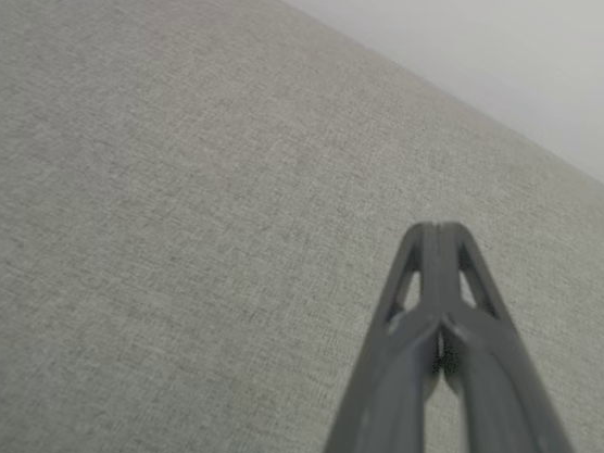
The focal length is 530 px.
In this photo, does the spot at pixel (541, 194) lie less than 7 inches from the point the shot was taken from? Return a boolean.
false
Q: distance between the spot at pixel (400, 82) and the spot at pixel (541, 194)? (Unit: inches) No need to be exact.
approx. 5 inches
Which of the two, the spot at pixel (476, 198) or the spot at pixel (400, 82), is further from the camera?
the spot at pixel (400, 82)
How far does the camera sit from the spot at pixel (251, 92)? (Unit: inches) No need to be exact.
approx. 12 inches
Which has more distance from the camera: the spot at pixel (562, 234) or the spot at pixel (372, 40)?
the spot at pixel (372, 40)
